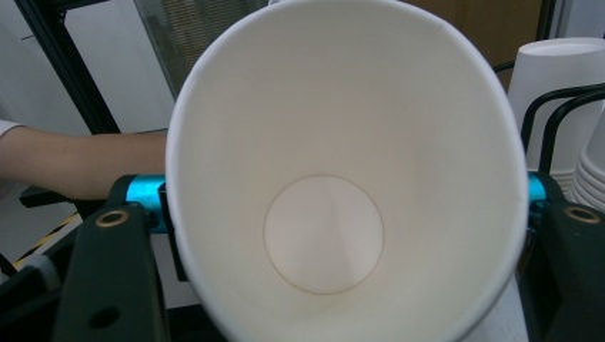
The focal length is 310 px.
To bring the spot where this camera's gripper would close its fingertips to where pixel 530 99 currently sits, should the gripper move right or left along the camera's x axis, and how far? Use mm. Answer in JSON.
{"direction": "right", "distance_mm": 165}

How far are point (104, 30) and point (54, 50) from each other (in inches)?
68.20

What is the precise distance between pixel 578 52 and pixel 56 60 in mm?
1161

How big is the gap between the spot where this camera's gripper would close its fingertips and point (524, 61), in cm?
21.9

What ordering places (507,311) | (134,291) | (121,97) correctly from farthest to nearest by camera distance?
(121,97) > (507,311) > (134,291)

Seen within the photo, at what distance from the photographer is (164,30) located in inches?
97.78

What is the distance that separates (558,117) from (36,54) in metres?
2.737

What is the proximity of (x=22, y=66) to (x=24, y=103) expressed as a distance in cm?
23.5

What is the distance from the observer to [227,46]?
0.080m

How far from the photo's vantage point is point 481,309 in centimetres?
6.4

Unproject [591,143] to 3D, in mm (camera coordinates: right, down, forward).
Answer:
(162, -15, 172)

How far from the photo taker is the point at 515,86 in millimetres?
246

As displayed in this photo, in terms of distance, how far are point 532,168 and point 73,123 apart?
2.708 metres

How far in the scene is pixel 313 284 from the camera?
0.117 metres

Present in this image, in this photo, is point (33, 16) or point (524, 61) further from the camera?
point (33, 16)

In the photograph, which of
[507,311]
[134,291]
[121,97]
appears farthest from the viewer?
[121,97]

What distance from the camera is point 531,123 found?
0.224m

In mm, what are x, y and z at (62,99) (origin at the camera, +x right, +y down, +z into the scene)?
(-1677, -501, 2149)

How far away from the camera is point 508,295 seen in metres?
0.226

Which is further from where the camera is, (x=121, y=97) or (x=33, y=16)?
(x=121, y=97)

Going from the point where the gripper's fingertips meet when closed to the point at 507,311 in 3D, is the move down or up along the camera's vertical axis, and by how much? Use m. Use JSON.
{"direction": "down", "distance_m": 0.092}

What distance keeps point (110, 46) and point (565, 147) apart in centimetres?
283.3

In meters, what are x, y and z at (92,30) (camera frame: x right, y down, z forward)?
(-1.533, -1.023, 2.244)

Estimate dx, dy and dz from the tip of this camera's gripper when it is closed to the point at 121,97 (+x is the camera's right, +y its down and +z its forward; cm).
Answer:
(-147.0, -60.0, 238.9)

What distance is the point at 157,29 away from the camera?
246.9 centimetres

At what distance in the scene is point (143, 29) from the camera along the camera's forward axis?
238.4 cm

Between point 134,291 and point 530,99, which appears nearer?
point 134,291
